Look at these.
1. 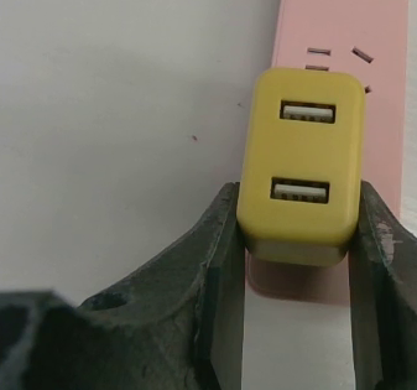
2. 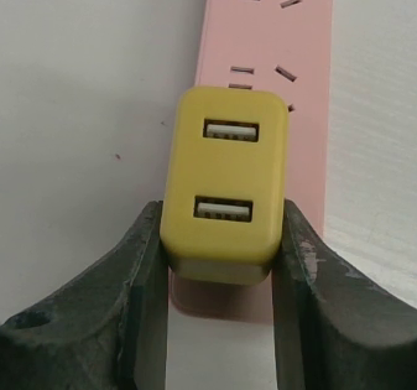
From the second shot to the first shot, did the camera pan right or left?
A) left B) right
A
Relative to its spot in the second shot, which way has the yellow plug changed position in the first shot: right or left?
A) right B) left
A
